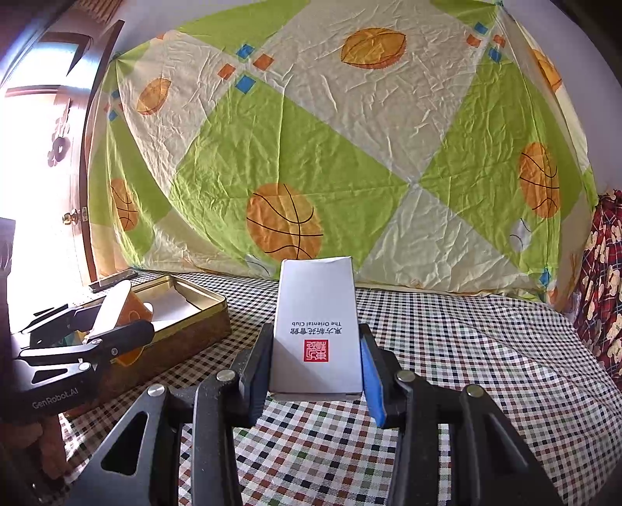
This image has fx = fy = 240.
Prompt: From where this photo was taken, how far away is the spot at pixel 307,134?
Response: around 0.390 m

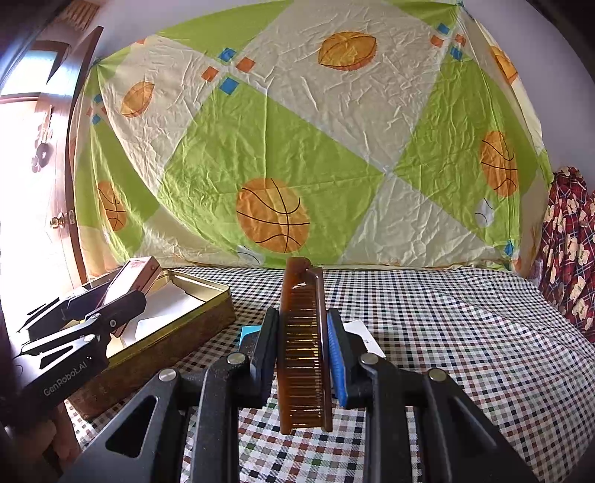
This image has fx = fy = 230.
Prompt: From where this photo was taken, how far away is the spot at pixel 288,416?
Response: around 0.084 m

